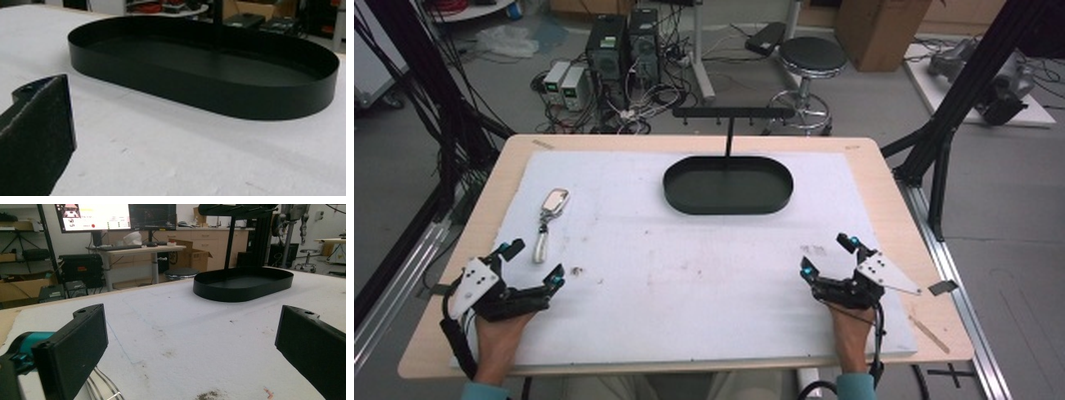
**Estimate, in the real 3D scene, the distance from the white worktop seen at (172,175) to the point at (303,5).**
2828 millimetres.

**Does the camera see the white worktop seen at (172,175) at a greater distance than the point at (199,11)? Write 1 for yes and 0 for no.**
0

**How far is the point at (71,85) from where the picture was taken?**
327 millimetres.

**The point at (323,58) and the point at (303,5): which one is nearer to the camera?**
The point at (323,58).

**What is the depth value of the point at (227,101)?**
263 millimetres.

